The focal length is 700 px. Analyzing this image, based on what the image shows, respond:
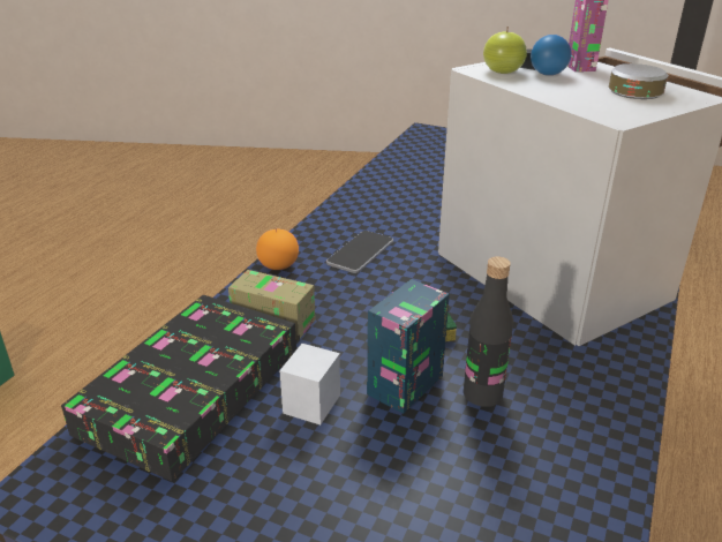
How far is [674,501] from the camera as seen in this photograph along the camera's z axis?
203.5 centimetres

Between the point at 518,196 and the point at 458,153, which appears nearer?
the point at 518,196

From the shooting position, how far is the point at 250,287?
1176mm

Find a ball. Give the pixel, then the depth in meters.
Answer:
(550,54), 1.153 meters

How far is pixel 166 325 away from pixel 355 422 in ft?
1.126

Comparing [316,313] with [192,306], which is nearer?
[192,306]

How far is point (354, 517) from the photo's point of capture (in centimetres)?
86.4

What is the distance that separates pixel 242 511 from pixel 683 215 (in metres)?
0.839

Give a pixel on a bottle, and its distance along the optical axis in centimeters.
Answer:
(489,338), 97.0 centimeters

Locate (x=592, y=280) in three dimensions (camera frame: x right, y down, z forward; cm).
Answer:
(36.2, 1.5, 109.4)

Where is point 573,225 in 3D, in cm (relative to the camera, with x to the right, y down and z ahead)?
(33.2, -7.1, 108.9)

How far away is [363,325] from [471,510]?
41.4 centimetres

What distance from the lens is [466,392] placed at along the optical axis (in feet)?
3.425

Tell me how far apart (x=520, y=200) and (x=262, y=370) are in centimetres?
51.0

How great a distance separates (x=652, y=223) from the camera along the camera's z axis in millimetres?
1116

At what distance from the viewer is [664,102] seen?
1.077 metres

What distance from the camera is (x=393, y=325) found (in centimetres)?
95.5

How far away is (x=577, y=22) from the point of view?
1194 millimetres

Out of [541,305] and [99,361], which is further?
[99,361]

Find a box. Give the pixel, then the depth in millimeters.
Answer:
(406, 344), 954 millimeters
